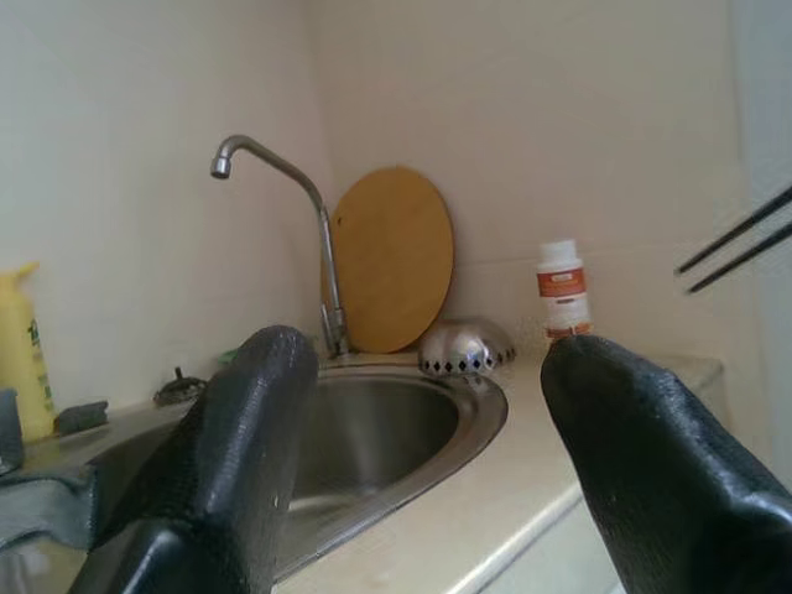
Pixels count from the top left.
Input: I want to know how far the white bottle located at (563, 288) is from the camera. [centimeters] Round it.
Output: About 53 cm.
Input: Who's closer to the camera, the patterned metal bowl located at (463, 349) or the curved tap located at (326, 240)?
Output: The patterned metal bowl.
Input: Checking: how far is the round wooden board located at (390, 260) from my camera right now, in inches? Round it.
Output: About 32 in.
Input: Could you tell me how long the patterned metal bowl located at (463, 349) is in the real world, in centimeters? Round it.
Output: About 11 cm.
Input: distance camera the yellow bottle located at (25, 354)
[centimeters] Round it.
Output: About 57 cm.
